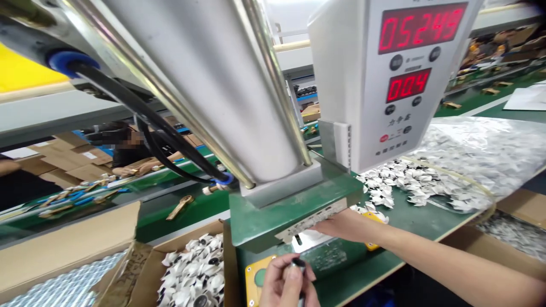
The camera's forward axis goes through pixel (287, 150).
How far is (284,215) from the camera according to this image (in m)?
0.109

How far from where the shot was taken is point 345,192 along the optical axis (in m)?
0.117

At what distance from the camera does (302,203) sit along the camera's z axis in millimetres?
115

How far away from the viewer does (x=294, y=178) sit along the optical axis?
4.65 inches

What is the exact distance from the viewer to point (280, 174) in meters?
0.120

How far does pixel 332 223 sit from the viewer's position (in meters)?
0.197

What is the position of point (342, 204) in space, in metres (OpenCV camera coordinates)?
(0.050, 0.065, 0.123)

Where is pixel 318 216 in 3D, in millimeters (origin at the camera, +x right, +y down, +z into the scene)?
(26, 76, 118)

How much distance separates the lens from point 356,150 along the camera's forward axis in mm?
116

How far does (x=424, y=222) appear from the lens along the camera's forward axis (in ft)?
1.011

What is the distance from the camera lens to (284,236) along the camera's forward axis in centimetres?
10.9
